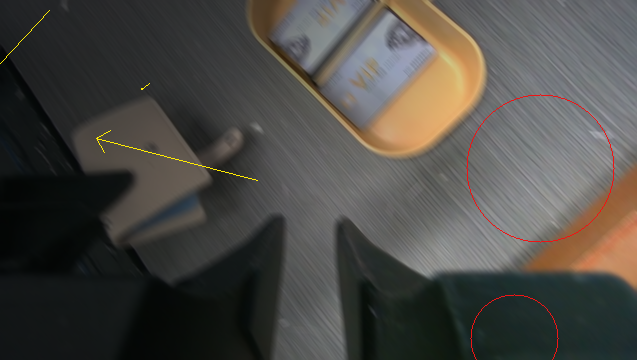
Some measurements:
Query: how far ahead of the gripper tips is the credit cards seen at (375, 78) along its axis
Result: approximately 15.5 centimeters
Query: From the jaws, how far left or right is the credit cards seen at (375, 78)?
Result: right by 5.4 centimeters
